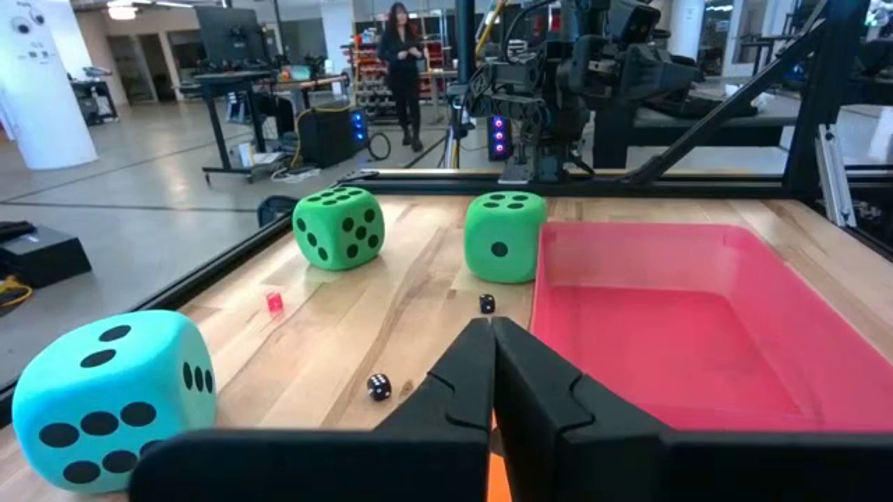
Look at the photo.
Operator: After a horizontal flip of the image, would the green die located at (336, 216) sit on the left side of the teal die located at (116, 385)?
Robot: yes
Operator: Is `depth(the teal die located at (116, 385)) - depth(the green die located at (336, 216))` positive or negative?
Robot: negative
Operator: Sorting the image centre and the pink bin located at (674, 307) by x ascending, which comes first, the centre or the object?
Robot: the centre
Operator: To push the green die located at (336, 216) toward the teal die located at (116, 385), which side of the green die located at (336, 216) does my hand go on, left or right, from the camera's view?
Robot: right
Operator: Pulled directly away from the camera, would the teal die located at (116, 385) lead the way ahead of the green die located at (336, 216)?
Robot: no
